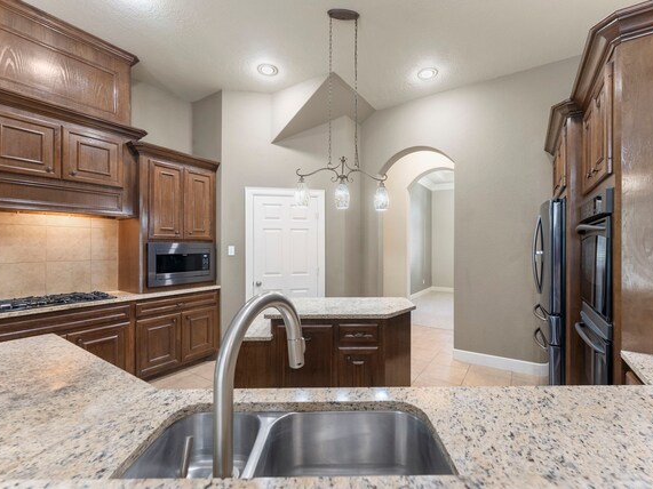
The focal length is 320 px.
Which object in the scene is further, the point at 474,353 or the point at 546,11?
the point at 474,353

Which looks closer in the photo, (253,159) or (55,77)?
(55,77)

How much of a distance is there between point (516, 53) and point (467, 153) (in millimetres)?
997

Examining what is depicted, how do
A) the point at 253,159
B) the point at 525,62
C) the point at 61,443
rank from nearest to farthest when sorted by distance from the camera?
1. the point at 61,443
2. the point at 525,62
3. the point at 253,159

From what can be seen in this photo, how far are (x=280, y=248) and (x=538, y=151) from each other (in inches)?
117

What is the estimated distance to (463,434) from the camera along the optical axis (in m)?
0.64

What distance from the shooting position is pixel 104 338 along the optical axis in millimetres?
2834

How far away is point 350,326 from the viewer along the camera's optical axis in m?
2.25

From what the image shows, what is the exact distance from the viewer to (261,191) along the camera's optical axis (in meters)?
3.94

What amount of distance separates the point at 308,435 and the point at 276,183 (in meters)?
3.48

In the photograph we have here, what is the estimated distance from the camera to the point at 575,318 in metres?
2.13

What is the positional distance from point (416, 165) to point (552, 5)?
3.29m

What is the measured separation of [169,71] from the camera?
3485 mm

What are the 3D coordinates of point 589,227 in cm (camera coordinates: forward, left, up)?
(166, -141, 9)

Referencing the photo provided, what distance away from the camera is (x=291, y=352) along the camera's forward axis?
75 cm

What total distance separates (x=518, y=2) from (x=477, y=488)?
3095mm

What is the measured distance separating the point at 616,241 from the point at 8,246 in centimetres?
415

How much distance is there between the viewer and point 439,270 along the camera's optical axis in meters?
9.07

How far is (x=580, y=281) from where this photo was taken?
2.10 meters

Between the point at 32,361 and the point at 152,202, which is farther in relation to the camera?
the point at 152,202

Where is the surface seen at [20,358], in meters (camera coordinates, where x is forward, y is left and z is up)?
(1.16, 1.06, -0.39)

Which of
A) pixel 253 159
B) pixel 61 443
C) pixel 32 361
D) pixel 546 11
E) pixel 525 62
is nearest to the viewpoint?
pixel 61 443

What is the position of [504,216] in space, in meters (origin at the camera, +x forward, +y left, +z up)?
(3.28, -1.88, 0.29)
